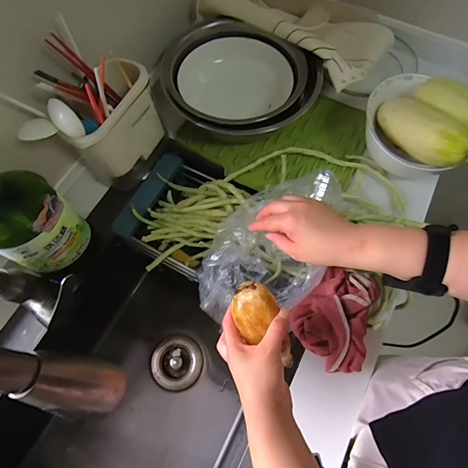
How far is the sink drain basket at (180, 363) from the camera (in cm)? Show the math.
Opposite edges: (176, 335), (176, 392)
Actual size ≈ 12.4 cm
Size in the image = 392 - 335 = 57 px
Focal length ≈ 330 px
Distance = focal length · actual size / size in the image = 330 · 12.4 / 57 = 71.8 cm
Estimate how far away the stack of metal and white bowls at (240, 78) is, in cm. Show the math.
Opposite edges: (158, 76), (323, 76)
Actual size ≈ 32.5 cm
Size in the image = 323 - 158 = 165 px
Distance = focal length · actual size / size in the image = 330 · 32.5 / 165 = 65.0 cm
